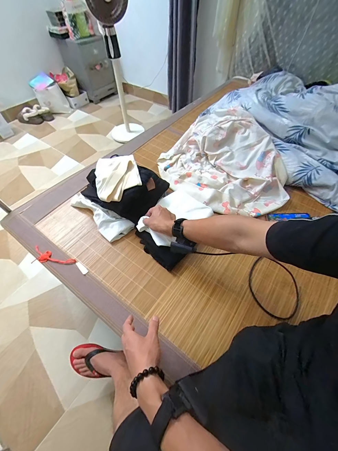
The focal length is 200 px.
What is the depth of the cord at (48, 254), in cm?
65.4
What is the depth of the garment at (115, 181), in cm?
69.2
